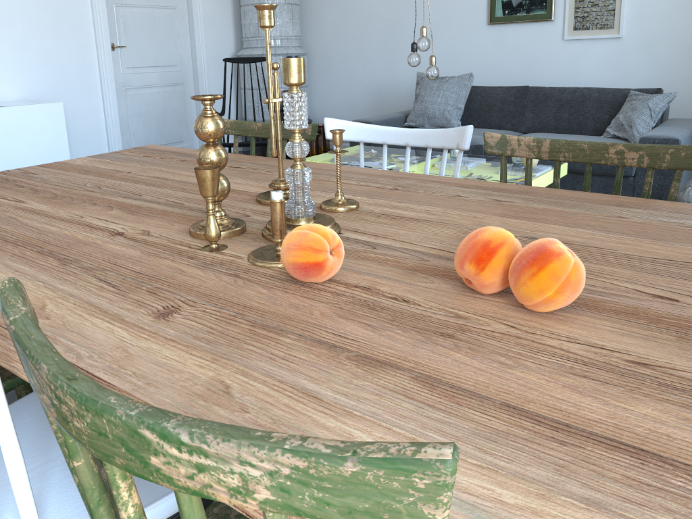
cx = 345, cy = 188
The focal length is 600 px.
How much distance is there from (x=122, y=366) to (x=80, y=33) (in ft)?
16.3

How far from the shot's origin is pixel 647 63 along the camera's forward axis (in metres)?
4.47

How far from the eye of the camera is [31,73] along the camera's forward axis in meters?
4.63

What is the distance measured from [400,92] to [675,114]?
2391mm

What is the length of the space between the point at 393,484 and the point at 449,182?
1.13 meters

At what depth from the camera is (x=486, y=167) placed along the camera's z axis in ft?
33.4

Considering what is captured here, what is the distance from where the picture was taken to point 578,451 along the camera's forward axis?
0.46 meters

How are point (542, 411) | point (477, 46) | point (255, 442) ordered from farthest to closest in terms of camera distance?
1. point (477, 46)
2. point (542, 411)
3. point (255, 442)

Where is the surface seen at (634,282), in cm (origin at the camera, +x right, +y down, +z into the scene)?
(39, 13, 80)

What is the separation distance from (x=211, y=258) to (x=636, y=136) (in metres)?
3.66

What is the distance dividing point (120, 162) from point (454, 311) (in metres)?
1.39

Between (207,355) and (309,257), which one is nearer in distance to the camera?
(207,355)

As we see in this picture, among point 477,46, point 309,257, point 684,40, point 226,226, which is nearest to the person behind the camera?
point 309,257

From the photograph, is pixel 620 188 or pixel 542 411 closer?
pixel 542 411

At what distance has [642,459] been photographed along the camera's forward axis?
1.48 ft

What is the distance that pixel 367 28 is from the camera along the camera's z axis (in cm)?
588

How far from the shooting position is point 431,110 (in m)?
4.82

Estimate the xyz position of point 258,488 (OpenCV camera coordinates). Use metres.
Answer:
(-0.05, 0.17, 0.33)

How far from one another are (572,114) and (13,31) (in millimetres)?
4250

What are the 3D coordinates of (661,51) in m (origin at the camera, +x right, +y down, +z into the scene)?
(2.33, -1.02, 4.40)

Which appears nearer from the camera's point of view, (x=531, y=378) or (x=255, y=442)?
(x=255, y=442)

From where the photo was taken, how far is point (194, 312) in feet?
2.41

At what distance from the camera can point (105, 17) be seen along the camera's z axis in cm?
504
